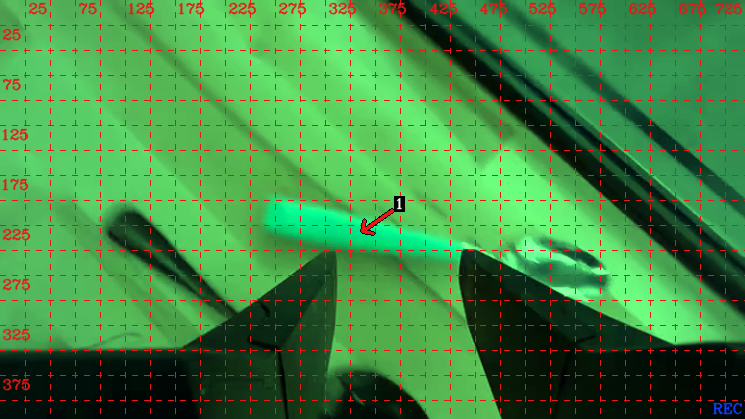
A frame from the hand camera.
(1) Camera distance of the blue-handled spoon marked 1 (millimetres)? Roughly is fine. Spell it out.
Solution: Two hundred two millimetres.
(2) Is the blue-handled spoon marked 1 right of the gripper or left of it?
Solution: Left.
